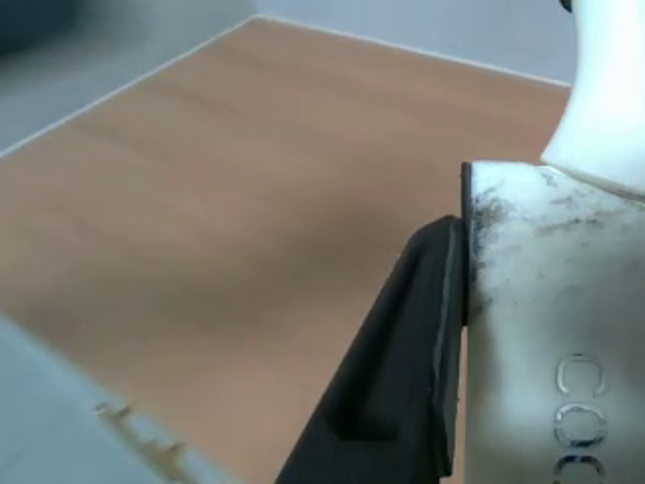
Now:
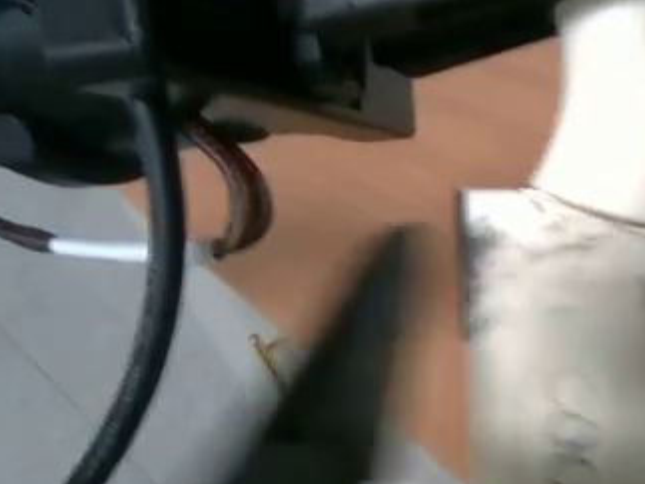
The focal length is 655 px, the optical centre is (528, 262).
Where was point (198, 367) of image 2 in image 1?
[64, 435]
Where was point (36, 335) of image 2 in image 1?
out of view
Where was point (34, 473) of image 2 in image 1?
out of view
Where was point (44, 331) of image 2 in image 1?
out of view
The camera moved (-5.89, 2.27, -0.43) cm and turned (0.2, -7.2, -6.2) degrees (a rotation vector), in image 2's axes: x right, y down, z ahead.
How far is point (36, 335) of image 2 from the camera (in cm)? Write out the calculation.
In image 1: out of view, so can't triangulate
Depth by eye ≈ 89.3 cm
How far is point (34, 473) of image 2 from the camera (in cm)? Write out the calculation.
In image 1: out of view, so can't triangulate
Depth by eye ≈ 96.0 cm
